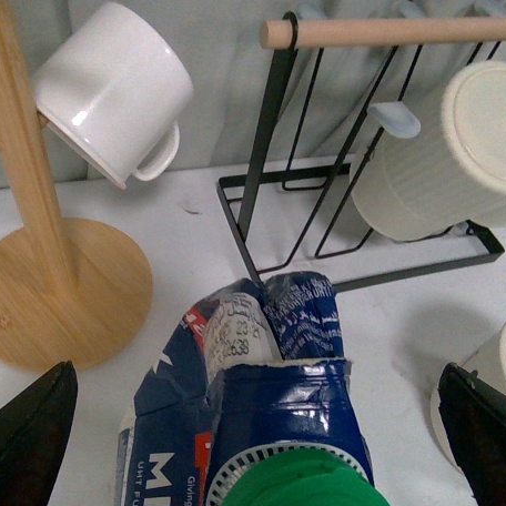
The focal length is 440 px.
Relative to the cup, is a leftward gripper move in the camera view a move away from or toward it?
toward
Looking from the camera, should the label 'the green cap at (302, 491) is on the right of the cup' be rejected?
no
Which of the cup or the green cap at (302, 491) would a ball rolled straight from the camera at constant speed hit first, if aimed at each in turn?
the green cap
